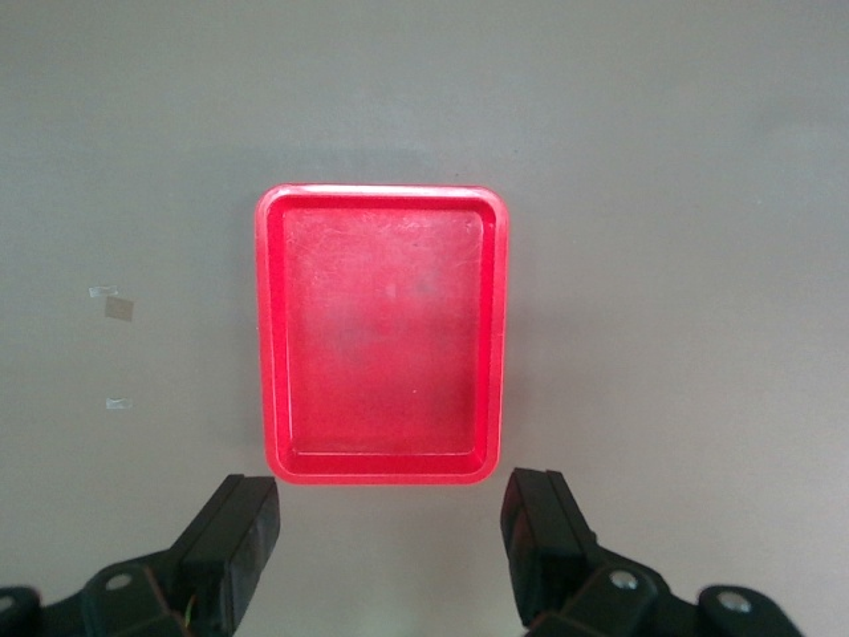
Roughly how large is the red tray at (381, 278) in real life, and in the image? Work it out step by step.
Real size: about 33.0 cm
Edge pixels: (382, 186), (382, 483)
Size in pixels = 483 - 186 = 297 px
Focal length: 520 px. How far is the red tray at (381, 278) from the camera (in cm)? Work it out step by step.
Depth = focal length * real size / size in pixels = 520 * 33.0 / 297 = 57.8 cm
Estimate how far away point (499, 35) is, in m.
0.529
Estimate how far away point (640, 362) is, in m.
0.597
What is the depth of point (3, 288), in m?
0.563
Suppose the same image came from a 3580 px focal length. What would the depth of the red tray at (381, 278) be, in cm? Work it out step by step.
Depth = focal length * real size / size in pixels = 3580 * 33.0 / 297 = 397.8 cm
